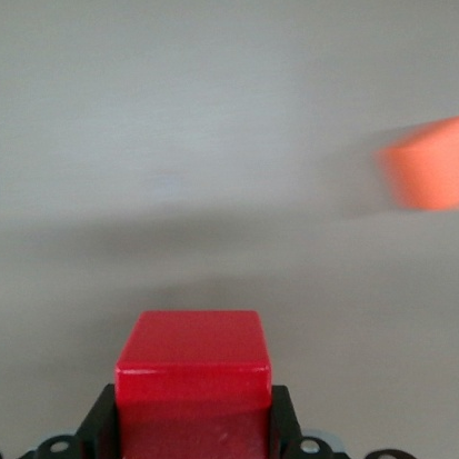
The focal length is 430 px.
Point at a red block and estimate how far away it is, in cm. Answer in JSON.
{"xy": [192, 368], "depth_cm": 13.6}
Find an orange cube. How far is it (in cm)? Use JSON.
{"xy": [455, 161], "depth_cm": 28.2}
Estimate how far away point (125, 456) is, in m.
0.14
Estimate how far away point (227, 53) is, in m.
0.29
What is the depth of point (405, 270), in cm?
33.2
